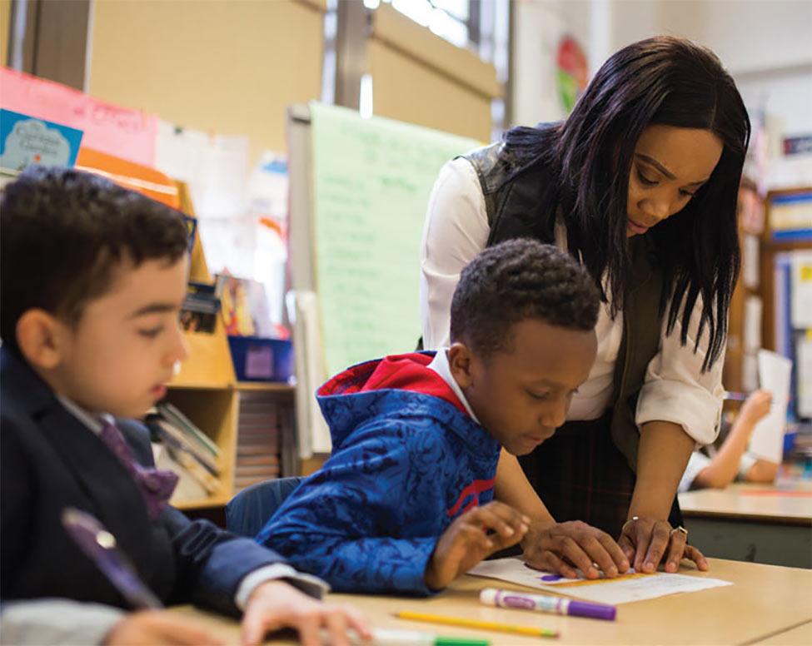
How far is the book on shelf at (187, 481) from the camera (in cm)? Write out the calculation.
Opposite edges: (152, 445), (213, 487)
Real size parallel to the image plane ≈ 20.8 cm
Size in the image = √((213 − 152)² + (487 − 445)²) = 74 px
Focal length ≈ 1000 px
Depth = focal length × real size / size in the image = 1000 × 20.8 / 74 = 281.1 cm
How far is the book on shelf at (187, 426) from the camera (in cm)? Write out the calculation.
Opposite edges: (157, 407), (217, 455)
Real size parallel to the image plane ≈ 21.7 cm
Size in the image = √((217 − 157)² + (455 − 407)²) = 77 px
Depth = focal length × real size / size in the image = 1000 × 21.7 / 77 = 281.8 cm
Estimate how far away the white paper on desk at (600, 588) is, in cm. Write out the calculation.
Opposite edges: (480, 564), (727, 585)
Real size parallel to the image plane ≈ 29.5 cm
Size in the image = √((727 − 480)² + (585 − 564)²) = 248 px
Depth = focal length × real size / size in the image = 1000 × 29.5 / 248 = 119.0 cm
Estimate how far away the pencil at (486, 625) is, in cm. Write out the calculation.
Opposite edges: (394, 614), (559, 635)
Real size parallel to the image plane ≈ 14.8 cm
Size in the image = √((559 − 394)² + (635 − 614)²) = 166 px
Depth = focal length × real size / size in the image = 1000 × 14.8 / 166 = 89.2 cm
